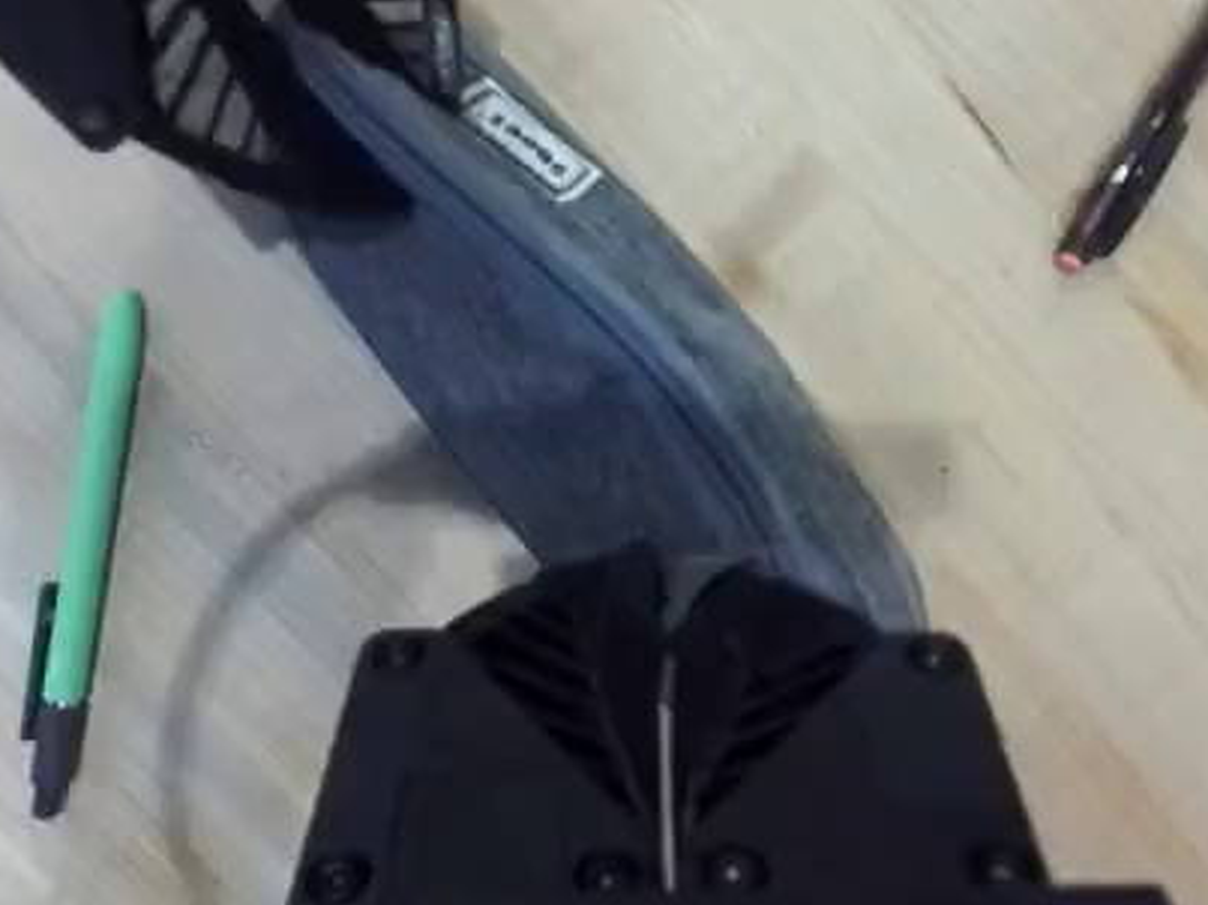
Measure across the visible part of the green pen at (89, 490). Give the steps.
Physical size: about 14.4 cm
Edges: (38, 817), (120, 293)
Apparent size = sqrt((120 - 38)^2 + (817 - 293)^2) = 530 px
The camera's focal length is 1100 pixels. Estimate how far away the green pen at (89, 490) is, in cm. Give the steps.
Depth = focal length * physical size / apparent size = 1100 * 14.4 / 530 = 29.9 cm
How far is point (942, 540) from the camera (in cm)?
33.2
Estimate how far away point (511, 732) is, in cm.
13.3
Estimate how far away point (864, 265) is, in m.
0.324
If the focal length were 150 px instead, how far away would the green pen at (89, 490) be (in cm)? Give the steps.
Depth = focal length * physical size / apparent size = 150 * 14.4 / 530 = 4.1 cm
